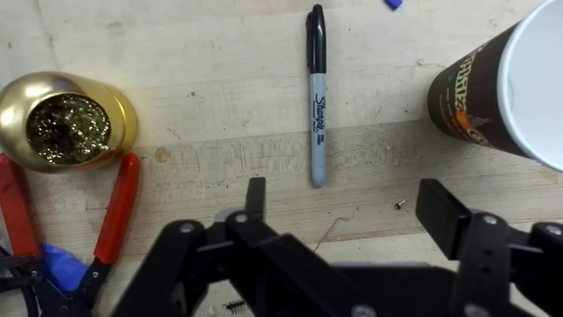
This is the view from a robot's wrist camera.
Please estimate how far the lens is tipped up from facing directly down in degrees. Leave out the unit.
5
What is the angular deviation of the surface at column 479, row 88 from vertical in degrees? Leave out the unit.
8
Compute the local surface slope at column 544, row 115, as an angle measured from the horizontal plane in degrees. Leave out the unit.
3
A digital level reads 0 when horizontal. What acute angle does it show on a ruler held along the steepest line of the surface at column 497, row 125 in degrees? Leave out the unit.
82
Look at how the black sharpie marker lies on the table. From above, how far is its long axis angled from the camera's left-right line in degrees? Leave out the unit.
89
